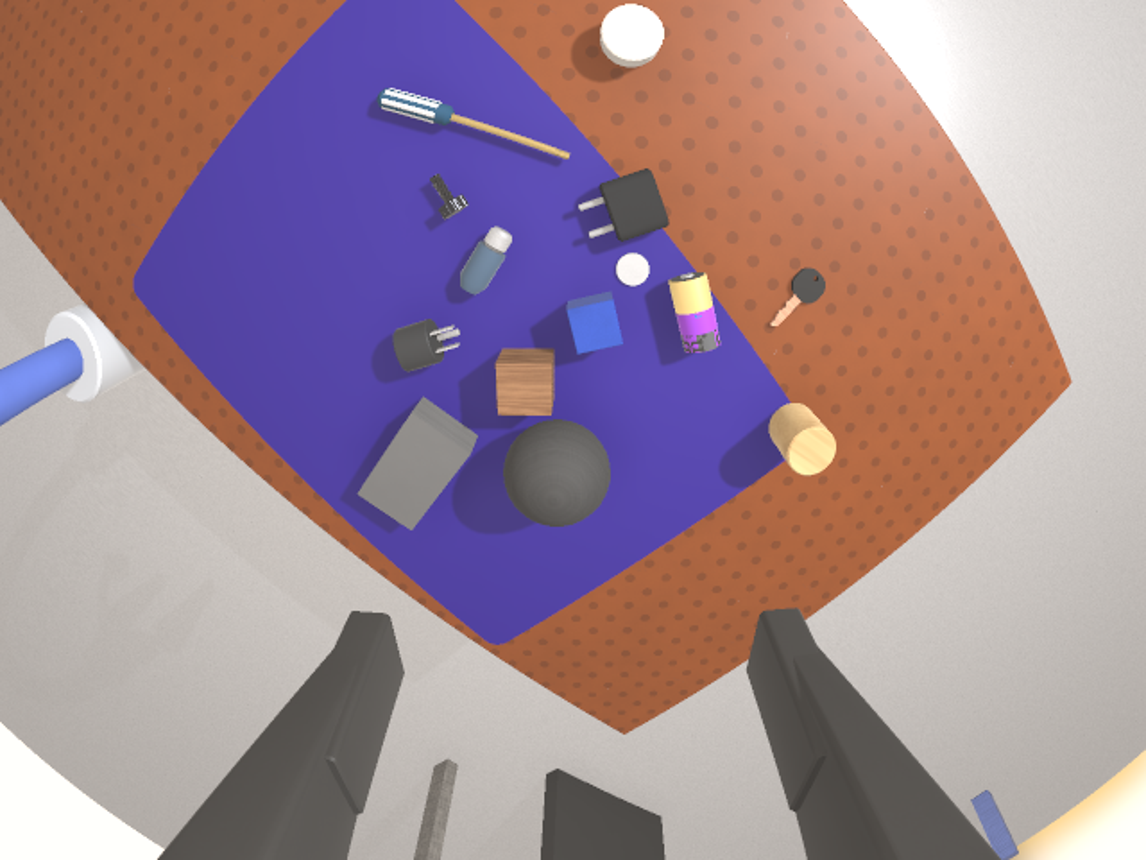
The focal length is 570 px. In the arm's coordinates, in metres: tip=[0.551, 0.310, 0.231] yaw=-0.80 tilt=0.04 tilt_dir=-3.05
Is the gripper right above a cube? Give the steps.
Cube: pixel (593, 323)
Spot straight below the gripper: (582, 331)
Error right in the image ≈ 0.008 m
Error up in the image ≈ 0.005 m
Image right, in the arm's axes = (cos(yaw), sin(yaw)) = (cos(-0.80), sin(-0.80)) = (0.697, -0.717)
Image up, in the arm's axes = (-sin(yaw), cos(yaw)) = (0.717, 0.697)
Move = error right · image right + error up · image up = 0.008 · (0.697, -0.717) + 0.005 · (0.717, 0.697) = (0.009, -0.002) m
New position = tip + move = (0.551, 0.310) + (0.009, -0.002) = (0.560, 0.308) m
Distance to move = √(0.009² + (-0.002)²) = 0.009 m
Lined up (within 0.02 m)? 0.009 < 0.02, so yes
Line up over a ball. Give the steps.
Ball: pixel (557, 473)
Spot straight below the gripper: (582, 331)
Error right in the image ≈ -0.015 m
Error up in the image ≈ -0.082 m
Image right, in the arm's axes = (cos(yaw), sin(yaw)) = (cos(-0.80), sin(-0.80)) = (0.697, -0.717)
Image up, in the arm's axes = (-sin(yaw), cos(yaw)) = (0.717, 0.697)
Move = error right · image right + error up · image up = -0.015 · (0.697, -0.717) + (-0.082) · (0.717, 0.697) = (-0.069, -0.046) m
New position = tip + move = (0.551, 0.310) + (-0.069, -0.046) = (0.482, 0.264) m
Distance to move = √((-0.069)² + (-0.046)²) = 0.083 m
Lined up to begin with (within 0.02 m)? 0.083 ≥ 0.02, so no
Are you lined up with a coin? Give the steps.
Coin: pixel (632, 269)
Spot straight below the gripper: (582, 331)
Error right in the image ≈ 0.034 m
Error up in the image ≈ 0.037 m
Image right, in the arm's axes = (cos(yaw), sin(yaw)) = (cos(-0.80), sin(-0.80)) = (0.697, -0.717)
Image up, in the arm's axes = (-sin(yaw), cos(yaw)) = (0.717, 0.697)
Move = error right · image right + error up · image up = 0.034 · (0.697, -0.717) + 0.037 · (0.717, 0.697) = (0.050, 0.001) m
New position = tip + move = (0.551, 0.310) + (0.050, 0.001) = (0.601, 0.311) m
Distance to move = √(0.050² + 0.001²) = 0.050 m
Lined up (within 0.02 m)? 0.050 ≥ 0.02, so no
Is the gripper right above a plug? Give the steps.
Plug: pixel (486, 260)
Spot straight below the gripper: (582, 331)
Error right in the image ≈ -0.061 m
Error up in the image ≈ 0.046 m
Image right, in the arm's axes = (cos(yaw), sin(yaw)) = (cos(-0.80), sin(-0.80)) = (0.697, -0.717)
Image up, in the arm's axes = (-sin(yaw), cos(yaw)) = (0.717, 0.697)
Move = error right · image right + error up · image up = -0.061 · (0.697, -0.717) + 0.046 · (0.717, 0.697) = (-0.010, 0.076) m
New position = tip + move = (0.551, 0.310) + (-0.010, 0.076) = (0.541, 0.386) m
Distance to move = √((-0.010)² + 0.076²) = 0.077 m
Lined up (within 0.02 m)? 0.077 ≥ 0.02, so no
